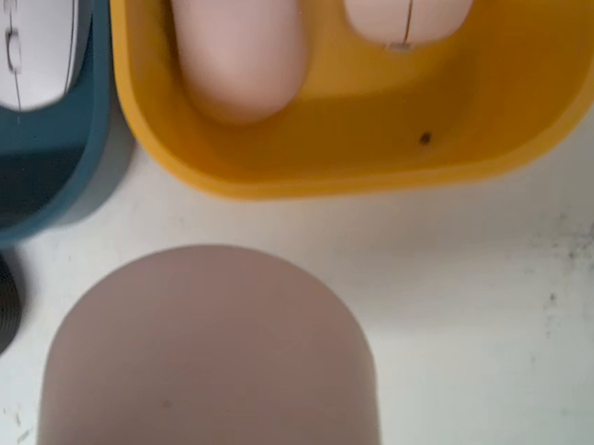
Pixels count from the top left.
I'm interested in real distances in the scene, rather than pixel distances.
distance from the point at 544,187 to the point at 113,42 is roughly nineteen centimetres
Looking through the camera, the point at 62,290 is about twenty-two centimetres away.
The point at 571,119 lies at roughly seventeen centimetres from the camera.
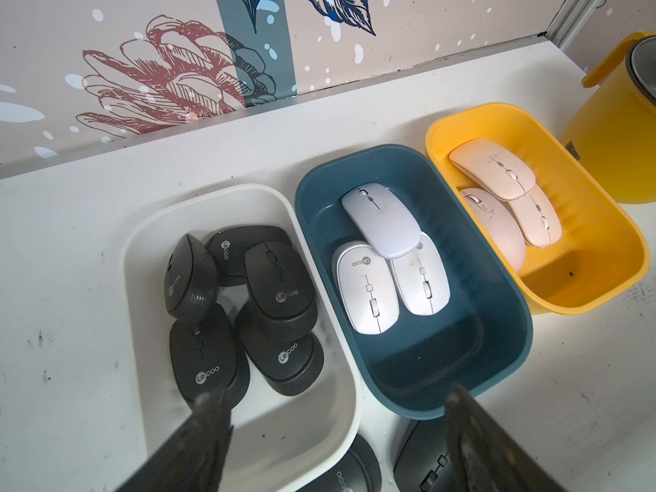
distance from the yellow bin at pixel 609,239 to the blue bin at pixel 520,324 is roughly eighteen centimetres
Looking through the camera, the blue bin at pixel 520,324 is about twenty-five centimetres away.
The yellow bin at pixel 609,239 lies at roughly thirty-one centimetres from the camera.
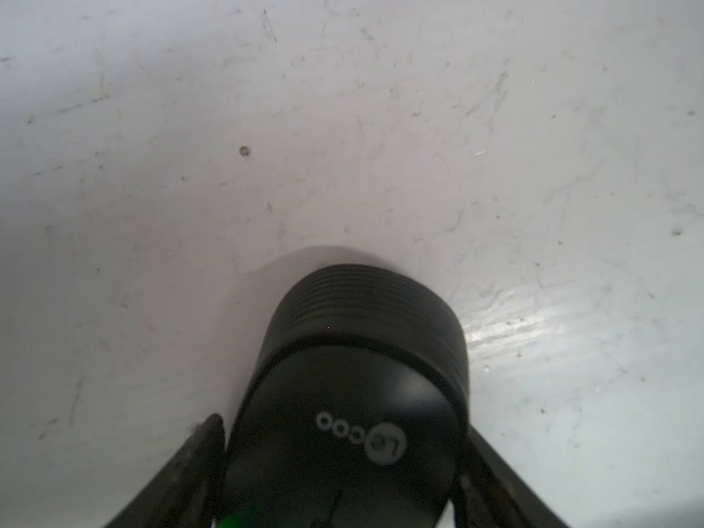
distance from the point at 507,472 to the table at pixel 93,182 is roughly fourteen centimetres
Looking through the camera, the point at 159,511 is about six centimetres away.
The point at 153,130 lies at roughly nine centimetres from the camera.
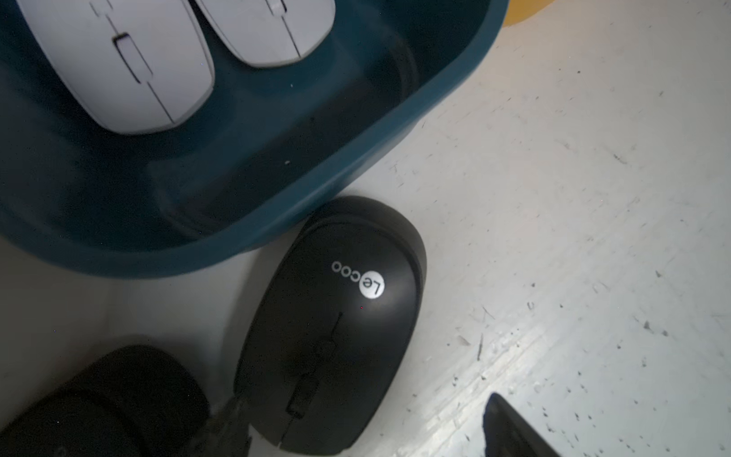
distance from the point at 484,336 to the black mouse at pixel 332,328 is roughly eight centimetres
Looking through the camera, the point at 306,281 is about eleven centimetres away.
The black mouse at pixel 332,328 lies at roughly eleven centimetres from the camera.
